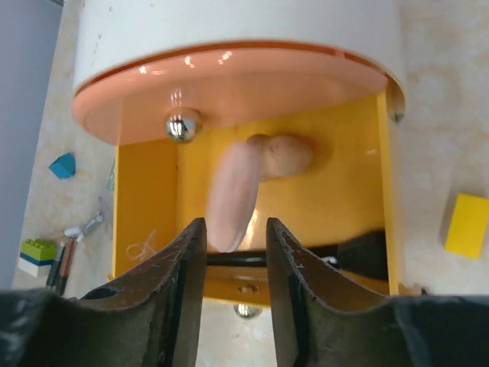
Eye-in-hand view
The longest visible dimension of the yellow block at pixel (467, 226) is 4.9 centimeters.
